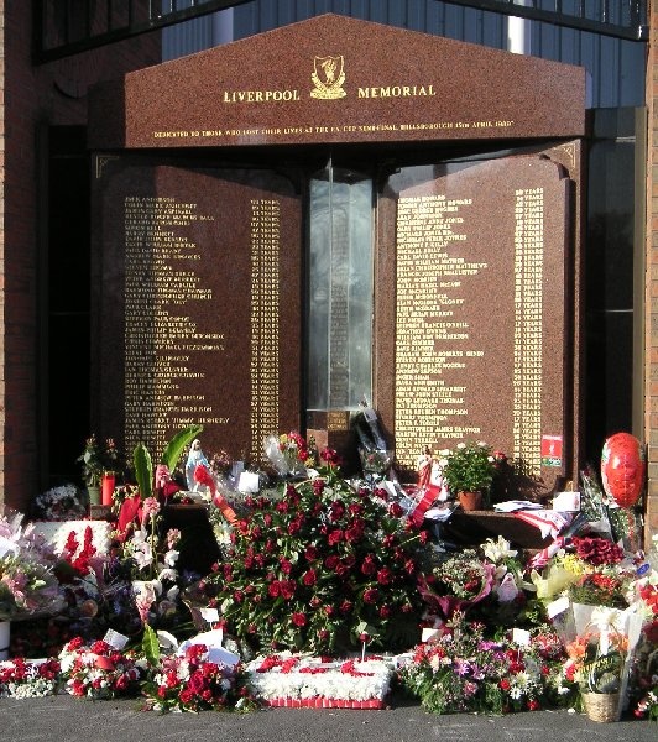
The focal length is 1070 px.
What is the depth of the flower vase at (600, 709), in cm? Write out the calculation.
Endpoints: (583, 707), (618, 707)
True size ≈ 18.4 cm
Apparent size = 618 − 583 = 35 px
Distance = focal length × true size / apparent size = 1070 × 18.4 / 35 = 562.5 cm
